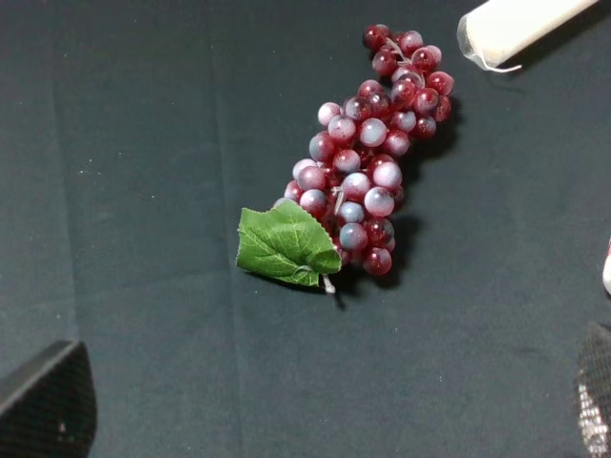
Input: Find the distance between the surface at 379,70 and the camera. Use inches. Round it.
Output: 19 in
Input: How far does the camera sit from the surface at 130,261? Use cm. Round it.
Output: 40 cm
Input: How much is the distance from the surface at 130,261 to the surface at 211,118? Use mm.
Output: 136 mm
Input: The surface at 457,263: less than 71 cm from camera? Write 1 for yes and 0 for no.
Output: 1
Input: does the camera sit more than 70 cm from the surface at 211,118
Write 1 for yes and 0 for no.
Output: 0
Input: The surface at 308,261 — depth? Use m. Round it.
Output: 0.36 m
